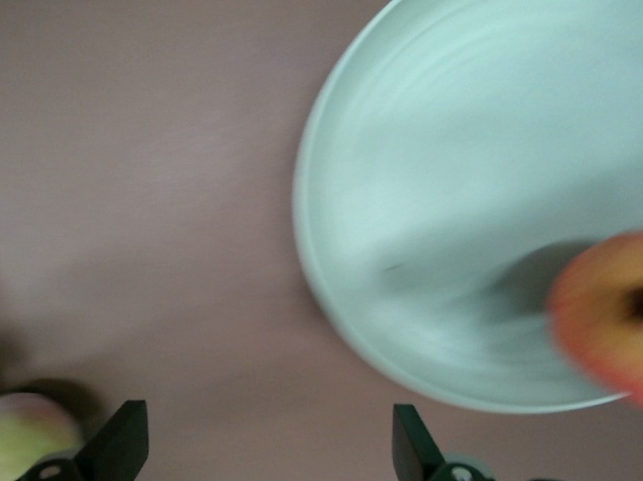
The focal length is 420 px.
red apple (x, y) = (605, 312)
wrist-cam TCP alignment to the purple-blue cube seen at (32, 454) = can't see any purple-blue cube
